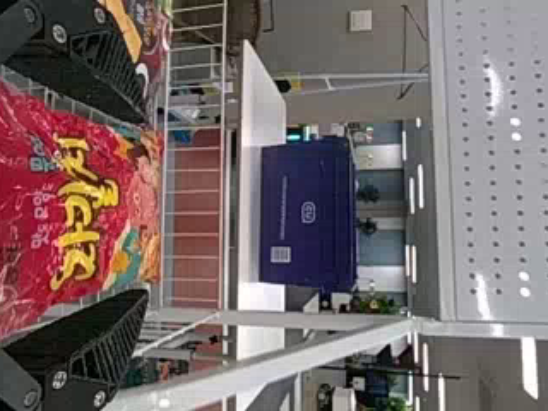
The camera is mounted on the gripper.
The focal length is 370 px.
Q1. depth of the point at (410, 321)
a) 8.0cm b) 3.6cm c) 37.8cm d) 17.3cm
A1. c)

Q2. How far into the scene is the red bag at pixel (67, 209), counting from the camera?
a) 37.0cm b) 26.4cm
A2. b)

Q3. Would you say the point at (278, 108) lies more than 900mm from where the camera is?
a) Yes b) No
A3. a)

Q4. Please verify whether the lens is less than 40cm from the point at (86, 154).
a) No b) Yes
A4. b)

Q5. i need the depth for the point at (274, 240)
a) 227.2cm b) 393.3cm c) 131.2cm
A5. c)

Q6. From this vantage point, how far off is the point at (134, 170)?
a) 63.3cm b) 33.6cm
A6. b)

